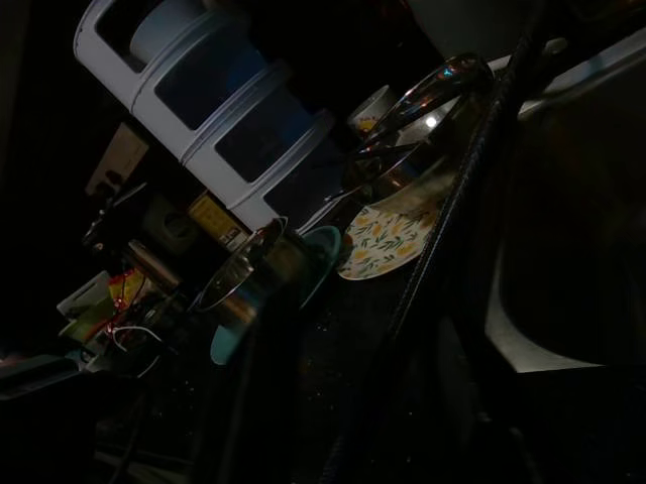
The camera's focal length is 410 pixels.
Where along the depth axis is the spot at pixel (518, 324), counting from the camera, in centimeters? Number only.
27.9
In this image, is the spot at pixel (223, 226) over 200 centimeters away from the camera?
no
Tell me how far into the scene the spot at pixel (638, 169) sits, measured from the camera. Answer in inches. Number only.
17.4
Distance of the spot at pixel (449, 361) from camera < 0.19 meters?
yes
